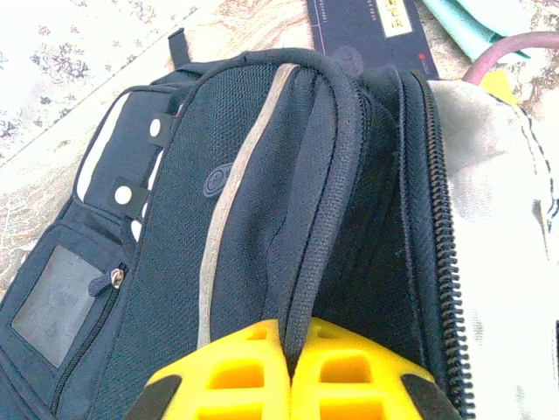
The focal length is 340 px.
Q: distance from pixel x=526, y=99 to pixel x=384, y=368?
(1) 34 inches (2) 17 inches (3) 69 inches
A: 2
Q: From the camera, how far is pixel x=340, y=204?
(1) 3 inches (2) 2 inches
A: 1
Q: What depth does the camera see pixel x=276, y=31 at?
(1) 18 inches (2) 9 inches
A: 1
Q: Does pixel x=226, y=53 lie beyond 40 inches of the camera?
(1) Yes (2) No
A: 2
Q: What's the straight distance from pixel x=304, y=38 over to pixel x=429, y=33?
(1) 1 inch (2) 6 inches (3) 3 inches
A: 2
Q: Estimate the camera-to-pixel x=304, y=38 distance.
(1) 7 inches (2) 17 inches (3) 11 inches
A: 2
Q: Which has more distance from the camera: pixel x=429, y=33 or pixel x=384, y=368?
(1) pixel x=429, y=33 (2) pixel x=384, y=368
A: 1
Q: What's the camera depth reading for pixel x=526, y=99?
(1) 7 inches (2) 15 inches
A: 2
